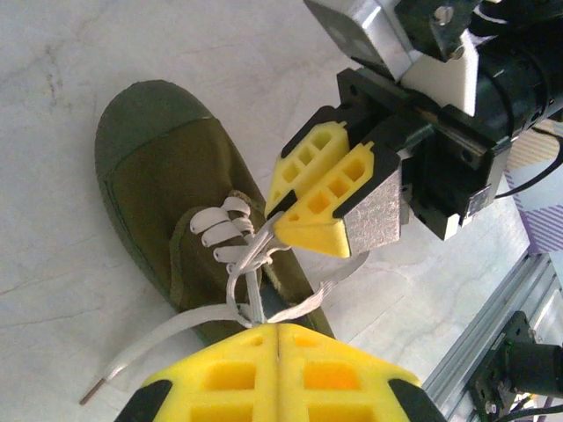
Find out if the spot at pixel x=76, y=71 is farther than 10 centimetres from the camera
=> yes
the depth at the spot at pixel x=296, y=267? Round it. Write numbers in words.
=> twenty-four centimetres
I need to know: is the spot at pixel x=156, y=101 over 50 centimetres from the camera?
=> no
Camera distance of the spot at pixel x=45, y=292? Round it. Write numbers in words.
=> nineteen centimetres
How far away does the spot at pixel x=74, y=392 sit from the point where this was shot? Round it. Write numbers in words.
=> nineteen centimetres
